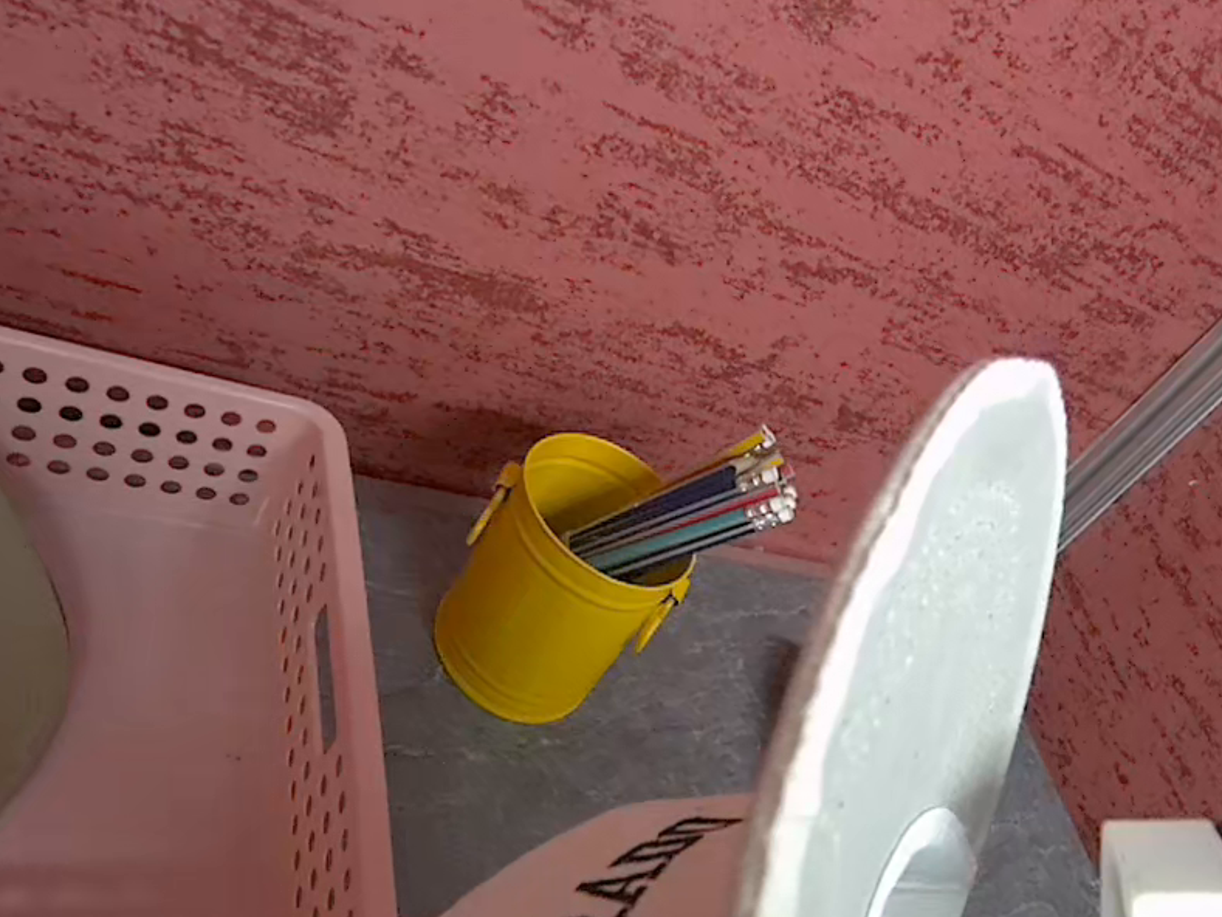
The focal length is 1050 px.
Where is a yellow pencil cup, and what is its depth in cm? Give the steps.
Location: (536, 620)
Endpoints: (499, 716), (632, 457)
Span in the image = √((632 - 499)² + (716 - 457)²) = 291 px
True span ≈ 14.4 cm
Distance from the camera = focal length × true span / span in the image = 1050 × 14.4 / 291 = 52.0 cm
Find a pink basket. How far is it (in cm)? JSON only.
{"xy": [174, 891], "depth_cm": 40.7}
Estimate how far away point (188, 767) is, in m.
0.437
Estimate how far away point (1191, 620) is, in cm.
80.0
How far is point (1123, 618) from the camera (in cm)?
84.4
